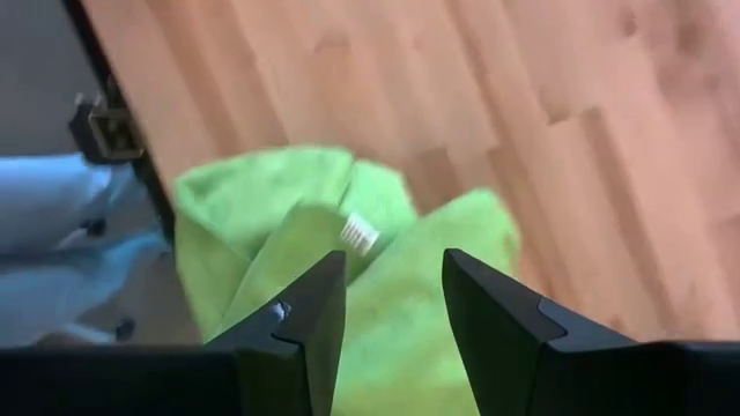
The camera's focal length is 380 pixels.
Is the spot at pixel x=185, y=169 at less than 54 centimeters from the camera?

Yes

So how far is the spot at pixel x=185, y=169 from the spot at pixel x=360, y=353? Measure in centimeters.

27.1 centimeters

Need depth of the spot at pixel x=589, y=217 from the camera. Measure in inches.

13.0 inches

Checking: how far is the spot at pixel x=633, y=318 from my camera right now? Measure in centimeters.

33.5 centimeters

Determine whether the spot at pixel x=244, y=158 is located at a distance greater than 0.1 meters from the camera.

Yes

